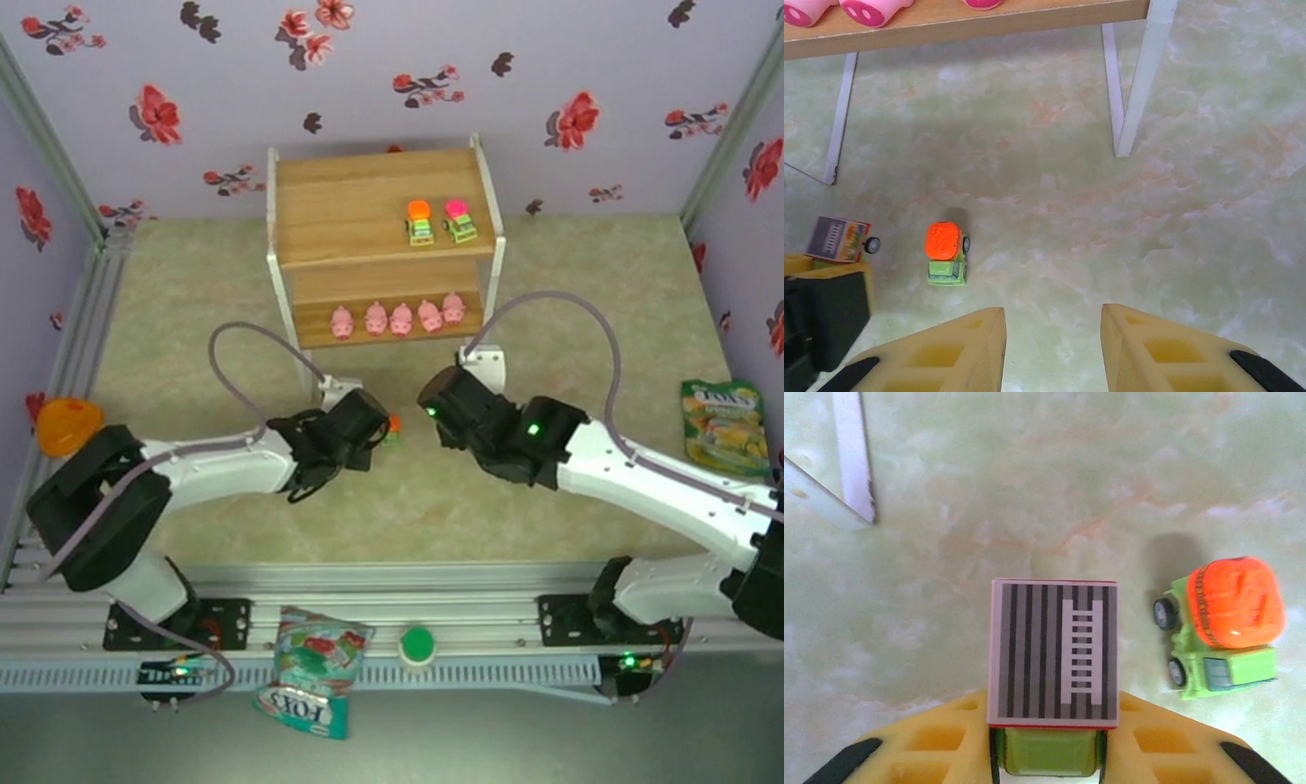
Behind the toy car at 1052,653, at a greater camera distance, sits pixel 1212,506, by 0.079 m.
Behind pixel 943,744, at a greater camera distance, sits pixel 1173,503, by 0.073 m.
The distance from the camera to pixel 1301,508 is 0.145 m.
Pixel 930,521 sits 0.139 m from the camera.
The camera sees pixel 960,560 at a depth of 0.137 m.
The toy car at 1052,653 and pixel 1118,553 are 0.085 m apart.
